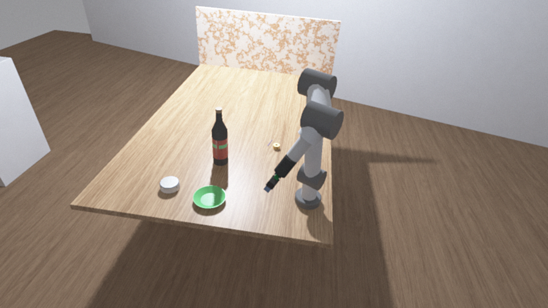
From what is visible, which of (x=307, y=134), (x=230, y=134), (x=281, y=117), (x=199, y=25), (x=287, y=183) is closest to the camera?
(x=307, y=134)

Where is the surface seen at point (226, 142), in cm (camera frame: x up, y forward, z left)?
(5.4, 152.1, 22.8)

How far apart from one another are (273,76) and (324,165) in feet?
3.844

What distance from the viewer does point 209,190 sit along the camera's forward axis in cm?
141.5

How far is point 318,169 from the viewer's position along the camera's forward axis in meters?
1.263

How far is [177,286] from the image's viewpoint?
6.469 ft

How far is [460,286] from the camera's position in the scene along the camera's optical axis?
2.104m

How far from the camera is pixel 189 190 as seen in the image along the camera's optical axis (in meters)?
1.421

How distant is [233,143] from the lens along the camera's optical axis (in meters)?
1.746

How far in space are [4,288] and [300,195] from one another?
1899mm

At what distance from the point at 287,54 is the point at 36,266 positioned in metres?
2.280

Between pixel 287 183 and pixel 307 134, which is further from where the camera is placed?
pixel 287 183

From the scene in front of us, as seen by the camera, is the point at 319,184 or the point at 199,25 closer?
the point at 319,184

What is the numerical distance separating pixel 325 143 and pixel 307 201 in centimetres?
53.7

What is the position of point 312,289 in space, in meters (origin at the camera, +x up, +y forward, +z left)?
(-0.863, 2.016, -0.244)

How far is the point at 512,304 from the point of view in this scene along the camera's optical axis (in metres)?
2.025

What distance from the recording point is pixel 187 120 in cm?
190.9

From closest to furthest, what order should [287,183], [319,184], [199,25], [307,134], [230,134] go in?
1. [307,134]
2. [319,184]
3. [287,183]
4. [230,134]
5. [199,25]

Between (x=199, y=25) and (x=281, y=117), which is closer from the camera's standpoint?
(x=281, y=117)

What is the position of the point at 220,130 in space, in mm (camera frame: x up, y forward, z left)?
(109, 1466, 248)

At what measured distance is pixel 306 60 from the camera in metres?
2.533

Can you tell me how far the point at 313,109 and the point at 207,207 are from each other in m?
0.671

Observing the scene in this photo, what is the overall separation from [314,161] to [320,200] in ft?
0.793
